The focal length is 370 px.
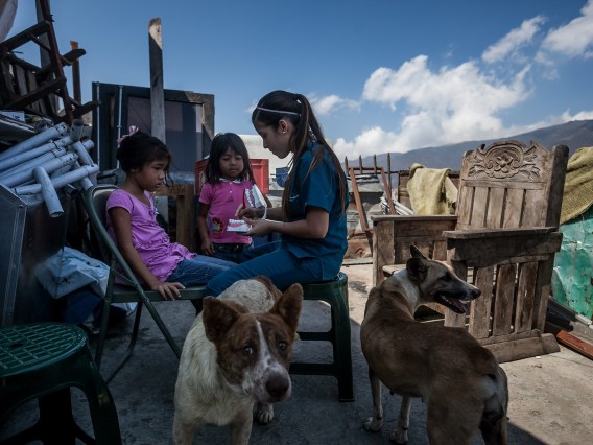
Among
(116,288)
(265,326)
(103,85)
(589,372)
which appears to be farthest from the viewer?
(103,85)

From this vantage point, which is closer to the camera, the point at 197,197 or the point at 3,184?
the point at 3,184

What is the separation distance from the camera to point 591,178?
422cm

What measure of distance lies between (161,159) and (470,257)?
2.60 metres

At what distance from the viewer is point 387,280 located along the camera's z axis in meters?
2.79

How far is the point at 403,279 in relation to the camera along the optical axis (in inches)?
109

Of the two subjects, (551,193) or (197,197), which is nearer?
(551,193)

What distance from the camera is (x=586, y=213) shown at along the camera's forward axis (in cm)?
434

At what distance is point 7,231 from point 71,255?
1.67 m

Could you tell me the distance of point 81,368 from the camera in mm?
1485

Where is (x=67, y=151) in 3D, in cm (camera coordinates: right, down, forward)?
(-201, -62, 325)

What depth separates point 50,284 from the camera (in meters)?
3.02

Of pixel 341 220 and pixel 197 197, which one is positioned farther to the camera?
pixel 197 197

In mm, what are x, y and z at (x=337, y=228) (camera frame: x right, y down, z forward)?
(281, 38, 2495)

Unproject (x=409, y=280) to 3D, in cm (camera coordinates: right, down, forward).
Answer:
(86, 44, 280)

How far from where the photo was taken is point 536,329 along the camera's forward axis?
3491 mm

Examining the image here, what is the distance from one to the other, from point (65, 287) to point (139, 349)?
0.85m

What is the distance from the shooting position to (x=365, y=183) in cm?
1399

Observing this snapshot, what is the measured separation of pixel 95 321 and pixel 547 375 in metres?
3.99

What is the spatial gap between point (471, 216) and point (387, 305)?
2299 millimetres

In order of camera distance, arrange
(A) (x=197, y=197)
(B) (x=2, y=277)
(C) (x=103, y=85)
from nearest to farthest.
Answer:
(B) (x=2, y=277)
(A) (x=197, y=197)
(C) (x=103, y=85)

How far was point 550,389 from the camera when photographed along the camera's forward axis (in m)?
2.86

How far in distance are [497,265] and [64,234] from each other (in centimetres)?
384
